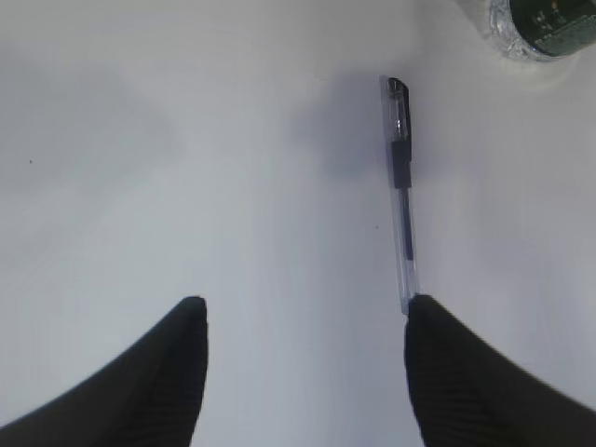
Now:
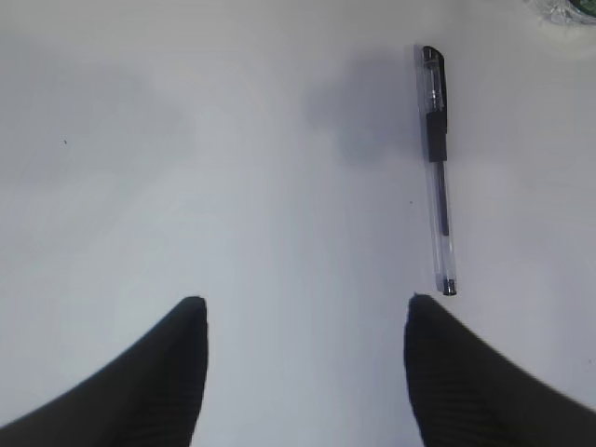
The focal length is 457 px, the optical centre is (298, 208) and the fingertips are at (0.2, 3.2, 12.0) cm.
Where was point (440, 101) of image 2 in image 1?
[404, 131]
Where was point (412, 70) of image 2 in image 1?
[379, 98]
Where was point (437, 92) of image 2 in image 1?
[402, 121]
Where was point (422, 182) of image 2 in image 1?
[388, 205]
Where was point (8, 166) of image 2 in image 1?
out of view
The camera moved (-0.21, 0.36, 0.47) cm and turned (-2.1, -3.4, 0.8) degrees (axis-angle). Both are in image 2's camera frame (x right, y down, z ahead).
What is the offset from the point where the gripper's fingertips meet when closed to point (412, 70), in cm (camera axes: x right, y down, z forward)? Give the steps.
In image 1: (379, 98)
Lens distortion: small
With the camera's turn undone = (379, 98) rotated by (2.1, 3.4, -0.8) degrees = (407, 77)
Disparity in y = 77 - 70 = 7 px, too small to triangulate
Depth: about 27.8 cm
Right of the camera = (x - centre x) * depth / focal length = (412 - 298) * 27.8 / 457 = 6.9 cm
Down from the camera = (y - centre y) * depth / focal length = (70 - 208) * 27.8 / 457 = -8.4 cm
From the fingertips = (right, down, depth) - fingertips = (6.9, -8.4, 27.8) - (0.2, 3.2, 12.0) = (6.7, -11.6, 15.8) cm
Between the fingers? no
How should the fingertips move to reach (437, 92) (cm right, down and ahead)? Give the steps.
In image 1: (402, 121)
Lens distortion: small
With the camera's turn undone = (402, 121) rotated by (2.1, 3.4, -0.8) degrees = (431, 100)
Disparity in y = 100 - 92 = 8 px, too small to triangulate
Depth: about 27.5 cm
Right of the camera = (x - centre x) * depth / focal length = (437 - 298) * 27.5 / 457 = 8.4 cm
Down from the camera = (y - centre y) * depth / focal length = (92 - 208) * 27.5 / 457 = -7.0 cm
From the fingertips = (right, down, depth) - fingertips = (8.4, -7.0, 27.5) - (0.2, 3.2, 12.0) = (8.2, -10.2, 15.5) cm
Between the fingers? no
